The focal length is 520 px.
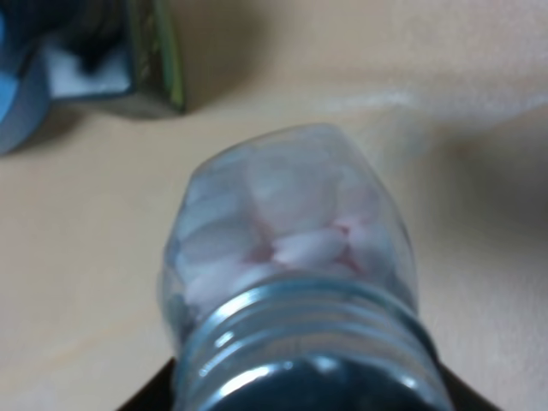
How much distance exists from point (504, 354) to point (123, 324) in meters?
0.22

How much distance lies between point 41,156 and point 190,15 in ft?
0.39

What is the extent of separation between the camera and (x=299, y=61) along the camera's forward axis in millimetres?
304

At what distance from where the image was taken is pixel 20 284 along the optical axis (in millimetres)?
304

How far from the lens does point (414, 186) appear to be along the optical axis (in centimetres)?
29.9

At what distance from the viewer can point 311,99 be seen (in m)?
0.30

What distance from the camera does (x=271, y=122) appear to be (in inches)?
11.95

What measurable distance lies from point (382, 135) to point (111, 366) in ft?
0.67

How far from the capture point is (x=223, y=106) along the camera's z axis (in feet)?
1.00

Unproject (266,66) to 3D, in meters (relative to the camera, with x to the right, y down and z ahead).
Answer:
(-0.004, -0.079, 0.305)

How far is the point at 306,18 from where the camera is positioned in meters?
0.30

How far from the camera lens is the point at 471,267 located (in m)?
0.30

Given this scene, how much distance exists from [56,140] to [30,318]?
10.4 cm

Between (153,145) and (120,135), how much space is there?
20mm

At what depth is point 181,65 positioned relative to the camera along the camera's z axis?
0.992ft

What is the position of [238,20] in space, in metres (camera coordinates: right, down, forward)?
(-0.020, -0.106, 0.306)

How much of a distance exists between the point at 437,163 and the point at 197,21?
0.532 ft

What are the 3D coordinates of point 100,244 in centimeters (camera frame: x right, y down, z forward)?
(-10.0, 2.4, 30.3)
